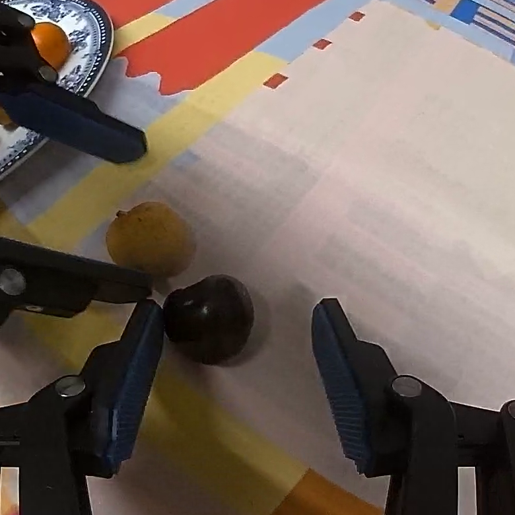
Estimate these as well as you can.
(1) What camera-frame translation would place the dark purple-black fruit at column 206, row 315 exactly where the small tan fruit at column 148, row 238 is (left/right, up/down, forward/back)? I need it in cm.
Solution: left by 2.0 cm / up by 2.0 cm / forward by 1.6 cm
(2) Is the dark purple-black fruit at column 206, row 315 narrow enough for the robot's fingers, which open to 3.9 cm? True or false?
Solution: true
